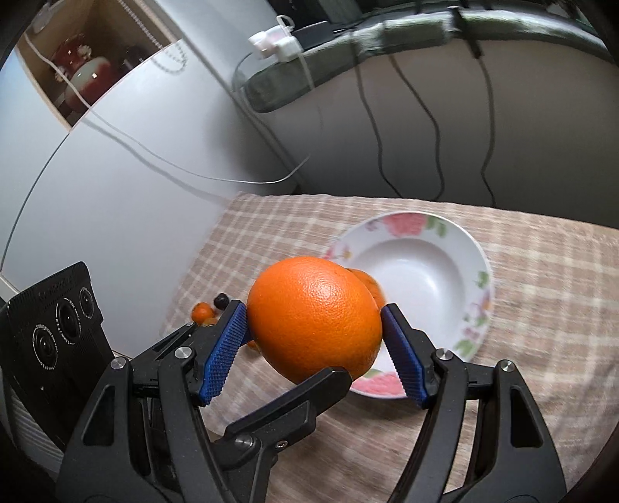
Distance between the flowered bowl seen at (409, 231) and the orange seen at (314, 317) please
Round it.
7 inches
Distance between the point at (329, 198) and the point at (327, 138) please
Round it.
7 inches
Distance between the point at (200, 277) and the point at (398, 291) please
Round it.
14 inches
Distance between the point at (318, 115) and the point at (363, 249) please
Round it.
12 inches
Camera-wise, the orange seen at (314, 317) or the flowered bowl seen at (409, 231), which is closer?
the orange
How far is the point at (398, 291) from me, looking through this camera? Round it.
9 inches
